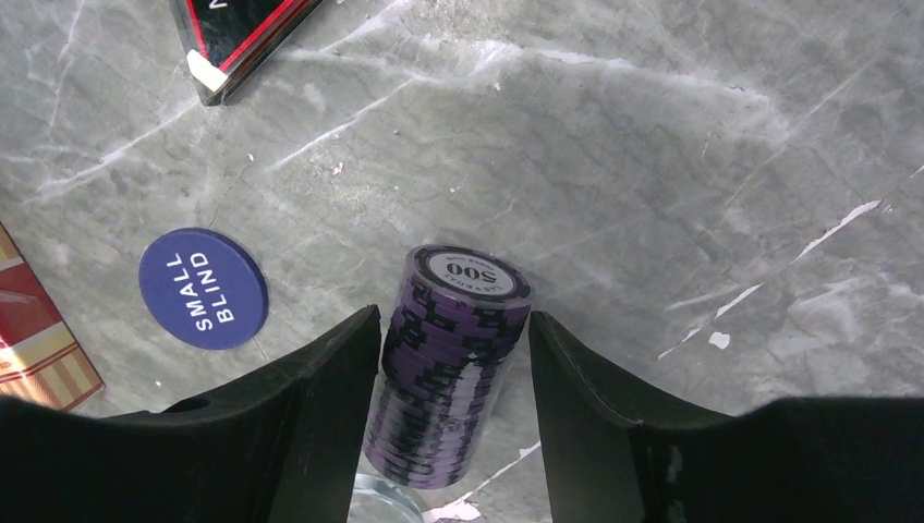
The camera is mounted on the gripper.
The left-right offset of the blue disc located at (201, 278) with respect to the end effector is 92 mm to the left.
